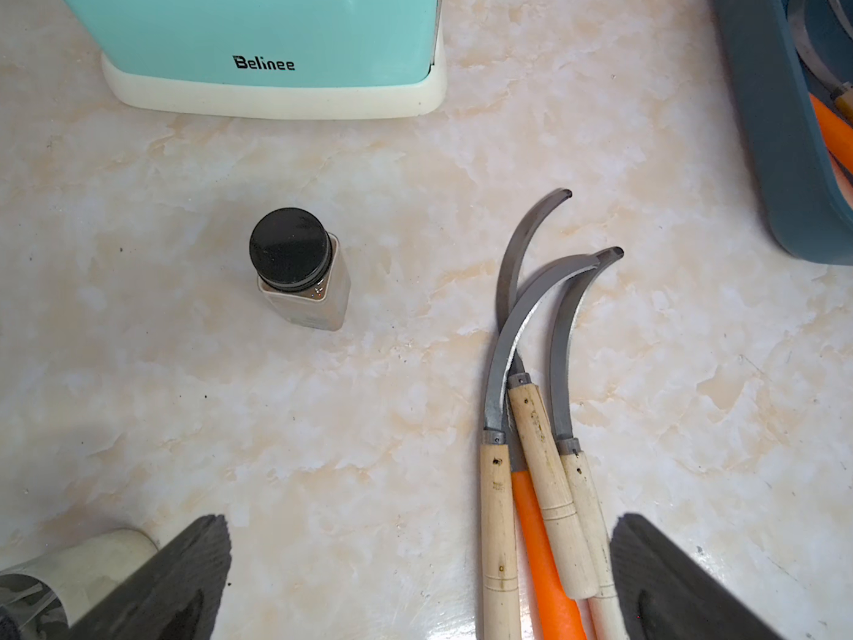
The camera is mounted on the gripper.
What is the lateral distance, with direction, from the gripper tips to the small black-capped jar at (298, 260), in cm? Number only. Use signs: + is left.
6.2
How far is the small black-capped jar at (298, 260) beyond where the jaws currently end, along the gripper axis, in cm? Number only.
14.3
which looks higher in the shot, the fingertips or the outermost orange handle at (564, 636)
The fingertips.
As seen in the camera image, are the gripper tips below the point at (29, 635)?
No.
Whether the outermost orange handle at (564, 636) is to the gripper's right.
Yes.
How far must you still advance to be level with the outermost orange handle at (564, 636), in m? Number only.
0.081
